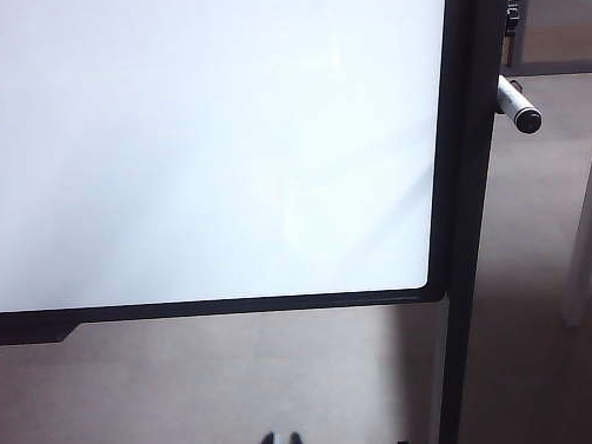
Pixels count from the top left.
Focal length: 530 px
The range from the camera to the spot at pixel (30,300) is 47 centimeters.
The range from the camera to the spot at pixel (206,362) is 142 centimeters.
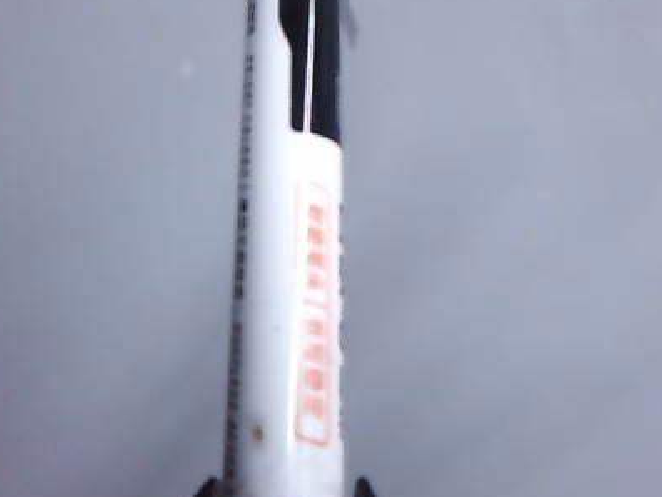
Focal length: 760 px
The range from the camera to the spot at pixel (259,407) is 9 centimeters.
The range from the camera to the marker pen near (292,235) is 9 centimeters.
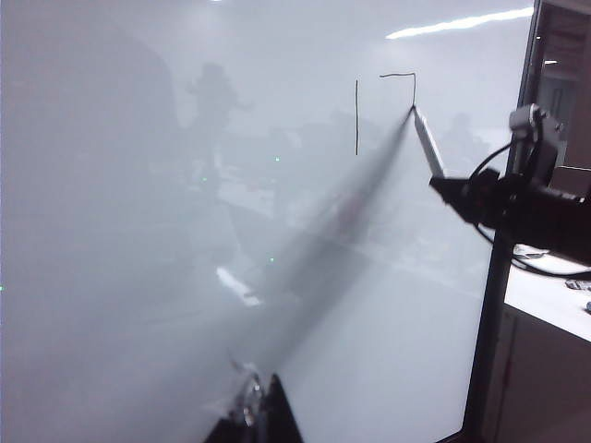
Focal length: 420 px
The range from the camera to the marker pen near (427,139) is 54 centimeters.
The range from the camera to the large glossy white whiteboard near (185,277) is 42 centimeters.
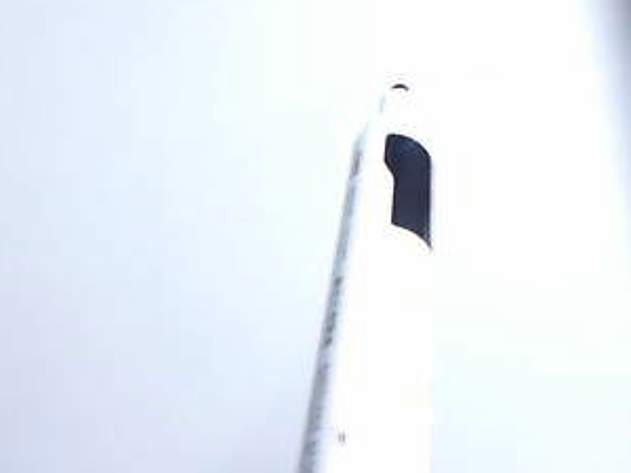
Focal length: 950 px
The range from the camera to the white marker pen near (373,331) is 12 centimeters.
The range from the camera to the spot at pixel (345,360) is 12 centimeters.
